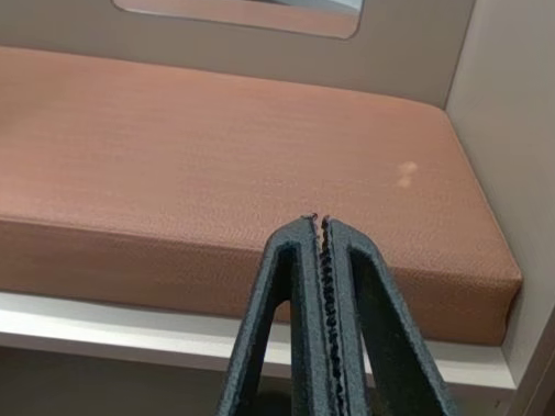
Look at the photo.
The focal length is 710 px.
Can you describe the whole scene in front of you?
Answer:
My dark gripper fingers point up from the bottom of the view toward a bench with a brownish-pink cushion. The cushion sits on a pale base between a greyish back panel and a side wall, and it has a small pale mark towards the right. Part of an opening or reflective panel shows at the top.
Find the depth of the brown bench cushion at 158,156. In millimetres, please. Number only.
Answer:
743
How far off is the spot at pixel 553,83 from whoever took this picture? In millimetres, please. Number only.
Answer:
663
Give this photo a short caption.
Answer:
Gripper facing a cushioned bench
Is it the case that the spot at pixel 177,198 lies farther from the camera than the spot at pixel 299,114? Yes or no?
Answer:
no
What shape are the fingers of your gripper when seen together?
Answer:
Together they form a tall, narrow wedge that tapers to a rounded tip.
